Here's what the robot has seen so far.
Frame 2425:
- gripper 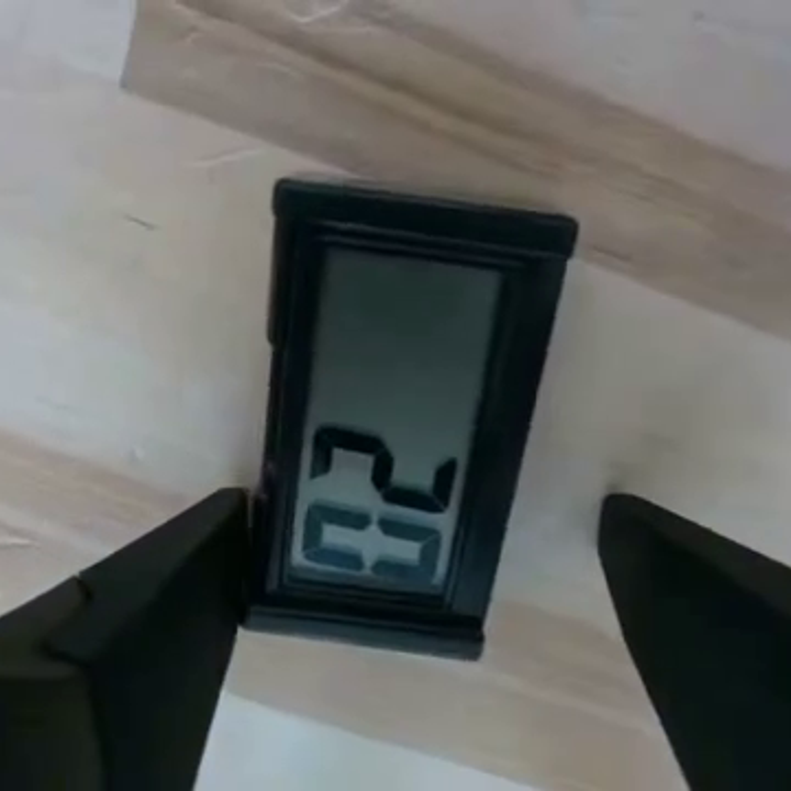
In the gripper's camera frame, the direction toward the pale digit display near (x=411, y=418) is up.
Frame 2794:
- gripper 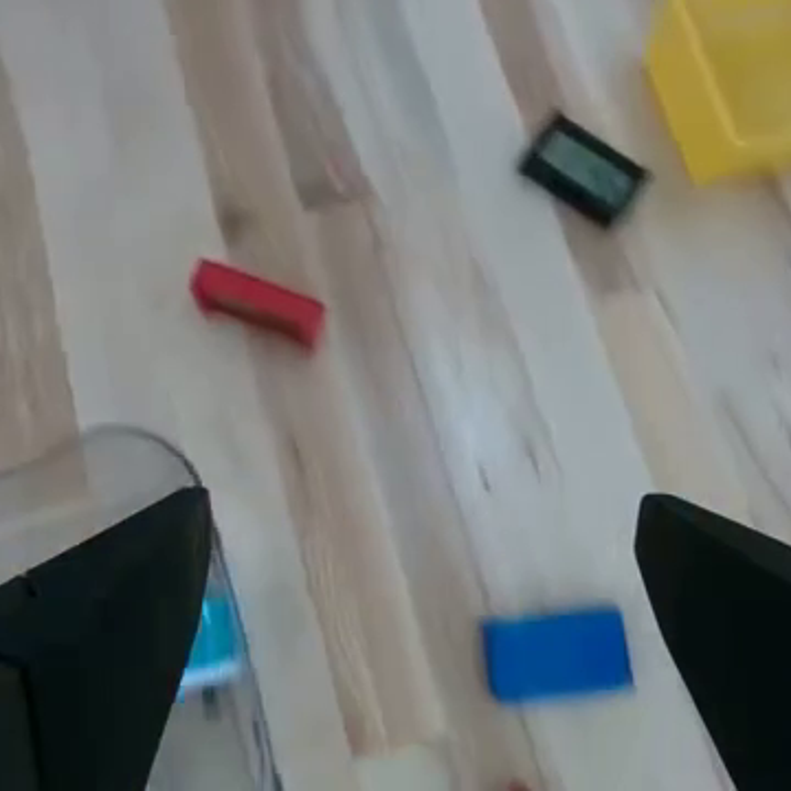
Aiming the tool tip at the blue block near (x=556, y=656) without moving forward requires 0.076m right and 0.160m down.
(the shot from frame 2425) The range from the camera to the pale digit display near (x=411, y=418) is 0.096m.
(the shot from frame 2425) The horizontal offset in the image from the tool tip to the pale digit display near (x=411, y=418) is 0.003m left.
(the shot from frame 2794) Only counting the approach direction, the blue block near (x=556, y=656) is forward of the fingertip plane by 0.157m.
